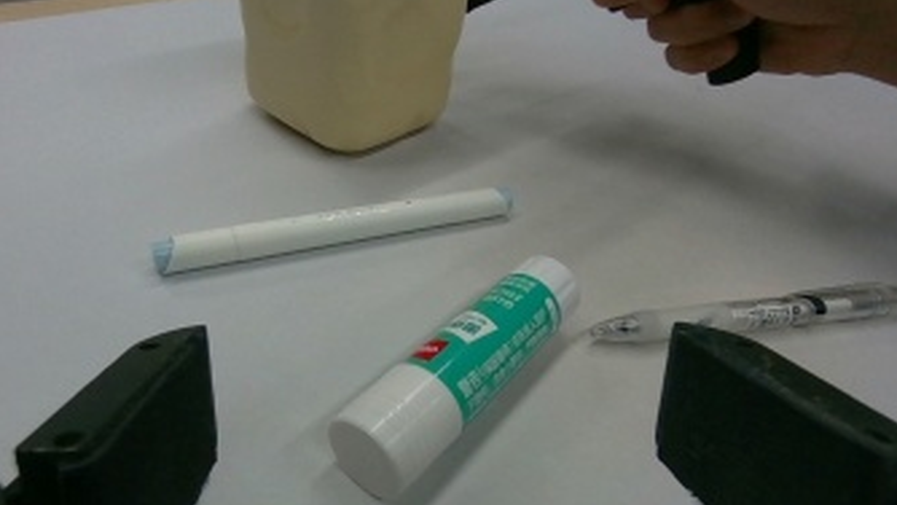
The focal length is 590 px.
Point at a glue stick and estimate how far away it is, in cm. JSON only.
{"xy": [401, 423], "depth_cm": 14.6}
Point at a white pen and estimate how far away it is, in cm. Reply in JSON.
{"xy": [264, 240], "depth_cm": 21.3}
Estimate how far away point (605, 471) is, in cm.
17.0
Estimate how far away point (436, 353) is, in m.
0.162
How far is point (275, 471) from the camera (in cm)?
15.8
